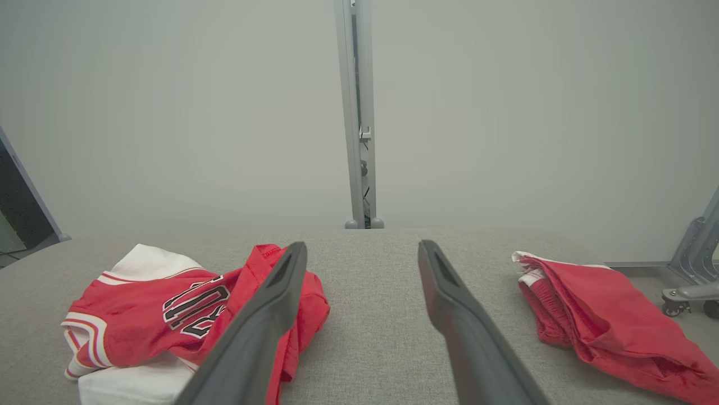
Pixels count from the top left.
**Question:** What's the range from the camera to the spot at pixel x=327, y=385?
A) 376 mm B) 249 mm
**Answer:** B

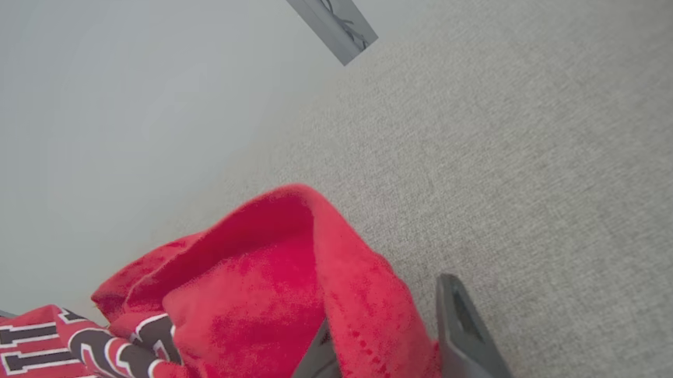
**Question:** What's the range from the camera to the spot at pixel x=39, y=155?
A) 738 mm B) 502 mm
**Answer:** A

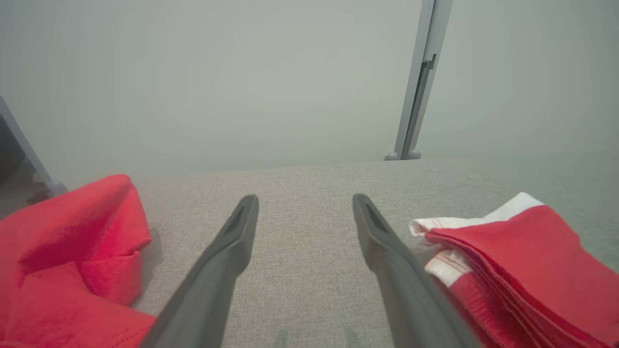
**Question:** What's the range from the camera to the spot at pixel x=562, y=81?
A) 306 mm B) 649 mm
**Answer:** B

